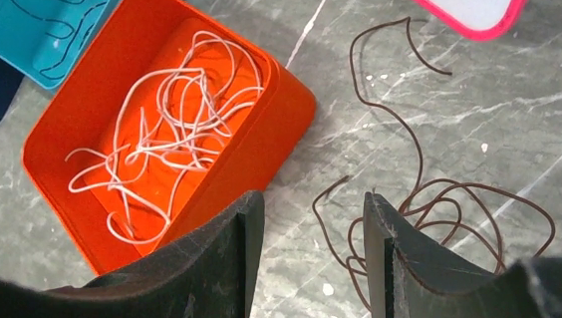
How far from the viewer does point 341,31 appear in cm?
32.1

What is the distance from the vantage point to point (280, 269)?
296 mm

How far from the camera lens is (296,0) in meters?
0.35

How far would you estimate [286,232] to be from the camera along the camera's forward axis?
0.30 m

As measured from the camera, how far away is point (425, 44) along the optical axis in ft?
0.93

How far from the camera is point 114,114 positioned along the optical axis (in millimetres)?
416

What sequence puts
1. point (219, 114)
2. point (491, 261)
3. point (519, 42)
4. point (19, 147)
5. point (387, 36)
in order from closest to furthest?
point (491, 261)
point (519, 42)
point (387, 36)
point (219, 114)
point (19, 147)

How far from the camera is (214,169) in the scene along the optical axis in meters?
0.27

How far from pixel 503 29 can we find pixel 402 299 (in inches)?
7.55

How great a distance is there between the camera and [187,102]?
1.235ft

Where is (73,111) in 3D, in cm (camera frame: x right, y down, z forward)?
(-17.6, -4.1, 38.8)

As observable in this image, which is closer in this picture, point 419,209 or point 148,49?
point 419,209

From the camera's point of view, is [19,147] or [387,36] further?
[19,147]

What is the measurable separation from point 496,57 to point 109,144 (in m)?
0.33

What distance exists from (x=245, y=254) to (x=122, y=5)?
1.021ft

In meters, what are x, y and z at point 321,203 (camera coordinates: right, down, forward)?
(0.028, 0.030, 0.293)

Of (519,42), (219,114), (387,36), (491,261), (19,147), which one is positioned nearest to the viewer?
(491,261)

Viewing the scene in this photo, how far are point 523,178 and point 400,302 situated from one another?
199mm

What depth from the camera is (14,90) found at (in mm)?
524

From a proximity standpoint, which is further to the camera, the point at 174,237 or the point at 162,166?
the point at 162,166

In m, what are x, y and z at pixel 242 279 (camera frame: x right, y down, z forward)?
(-0.010, 0.031, 0.115)

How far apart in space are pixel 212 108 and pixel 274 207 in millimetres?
93
